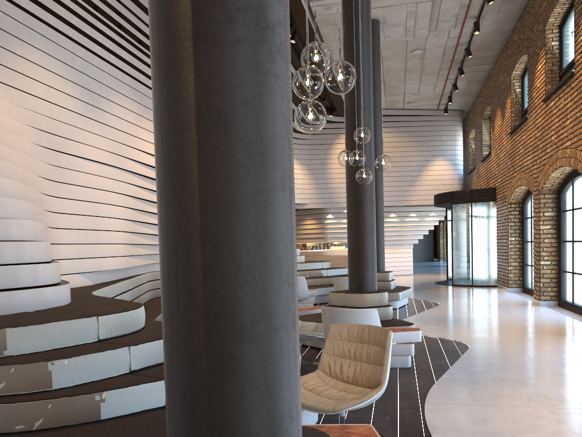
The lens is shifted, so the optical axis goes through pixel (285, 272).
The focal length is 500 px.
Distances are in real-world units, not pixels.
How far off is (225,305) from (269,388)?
0.78ft

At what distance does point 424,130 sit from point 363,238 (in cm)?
1360

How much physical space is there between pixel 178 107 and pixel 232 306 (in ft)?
1.64

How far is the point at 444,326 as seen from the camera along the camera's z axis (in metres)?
7.80

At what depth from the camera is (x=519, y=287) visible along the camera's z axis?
12541mm

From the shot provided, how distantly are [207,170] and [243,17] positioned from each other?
0.37 meters

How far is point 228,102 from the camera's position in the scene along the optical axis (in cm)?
119

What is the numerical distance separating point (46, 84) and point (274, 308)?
5639 mm

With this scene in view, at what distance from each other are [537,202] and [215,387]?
10153 mm

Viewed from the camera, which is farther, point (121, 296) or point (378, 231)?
point (378, 231)

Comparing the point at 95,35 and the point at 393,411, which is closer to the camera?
the point at 393,411

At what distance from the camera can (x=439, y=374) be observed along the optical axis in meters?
5.06

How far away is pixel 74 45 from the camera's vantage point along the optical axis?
6190 millimetres

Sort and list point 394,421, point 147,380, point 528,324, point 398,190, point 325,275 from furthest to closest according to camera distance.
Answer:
point 398,190
point 325,275
point 528,324
point 394,421
point 147,380

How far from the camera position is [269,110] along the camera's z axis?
1.24 m

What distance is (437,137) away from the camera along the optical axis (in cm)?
1849

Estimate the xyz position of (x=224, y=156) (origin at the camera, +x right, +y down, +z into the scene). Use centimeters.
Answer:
(-15, -28, 119)

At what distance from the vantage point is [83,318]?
3.27m

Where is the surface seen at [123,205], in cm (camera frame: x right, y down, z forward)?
(-236, -98, 729)

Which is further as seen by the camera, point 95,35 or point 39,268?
point 95,35

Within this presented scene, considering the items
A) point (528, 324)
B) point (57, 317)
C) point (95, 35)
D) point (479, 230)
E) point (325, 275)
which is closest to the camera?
point (57, 317)

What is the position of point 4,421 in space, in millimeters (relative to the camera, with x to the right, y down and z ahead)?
(-1494, 792, 2665)

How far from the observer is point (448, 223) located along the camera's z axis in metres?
16.9
